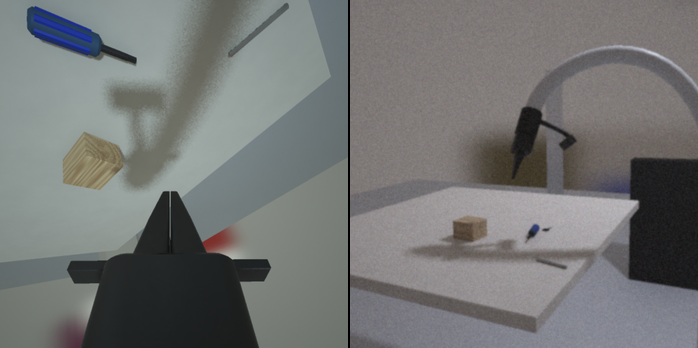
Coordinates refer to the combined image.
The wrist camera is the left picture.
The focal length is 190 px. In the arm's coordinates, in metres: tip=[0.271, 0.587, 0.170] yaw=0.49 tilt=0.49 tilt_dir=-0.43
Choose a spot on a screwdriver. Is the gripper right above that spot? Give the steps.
Screwdriver: pixel (69, 35)
Going straight down, the gripper lands at: (131, 85)
Error right in the image ≈ -0.050 m
Error up in the image ≈ 0.070 m
Image right, in the arm's axes = (cos(yaw), sin(yaw)) = (cos(0.49), sin(0.49)) = (0.882, 0.471)
Image up, in the arm's axes = (-sin(yaw), cos(yaw)) = (-0.471, 0.882)
Move = error right * image right + error up * image up = -0.050 * (0.882, 0.471) + 0.070 * (-0.471, 0.882) = (-0.077, 0.038) m
Target = tip + move = (0.271, 0.587) + (-0.077, 0.038) = (0.194, 0.625) m
Distance to move = sqrt((-0.077)^2 + 0.038^2) = 0.086 m
Lined up (within 0.02 m)? 0.086 >= 0.02, so no
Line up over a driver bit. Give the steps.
Driver bit: pixel (259, 29)
Going straight down, the gripper lands at: (131, 85)
Error right in the image ≈ 0.171 m
Error up in the image ≈ 0.049 m
Image right, in the arm's axes = (cos(yaw), sin(yaw)) = (cos(0.49), sin(0.49)) = (0.882, 0.471)
Image up, in the arm's axes = (-sin(yaw), cos(yaw)) = (-0.471, 0.882)
Move = error right * image right + error up * image up = 0.171 * (0.882, 0.471) + 0.049 * (-0.471, 0.882) = (0.128, 0.124) m
Target = tip + move = (0.271, 0.587) + (0.128, 0.124) = (0.399, 0.711) m
Distance to move = sqrt(0.128^2 + 0.124^2) = 0.178 m
Already lined up (within 0.02 m)? 0.178 >= 0.02, so no
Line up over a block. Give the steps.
Block: pixel (91, 162)
Going straight down, the gripper lands at: (131, 85)
Error right in the image ≈ -0.079 m
Error up in the image ≈ -0.074 m
Image right, in the arm's axes = (cos(yaw), sin(yaw)) = (cos(0.49), sin(0.49)) = (0.882, 0.471)
Image up, in the arm's axes = (-sin(yaw), cos(yaw)) = (-0.471, 0.882)
Move = error right * image right + error up * image up = -0.079 * (0.882, 0.471) + (-0.074) * (-0.471, 0.882) = (-0.035, -0.102) m
Target = tip + move = (0.271, 0.587) + (-0.035, -0.102) = (0.236, 0.485) m
Distance to move = sqrt((-0.035)^2 + (-0.102)^2) = 0.108 m
Already lined up (within 0.02 m)? 0.108 >= 0.02, so no
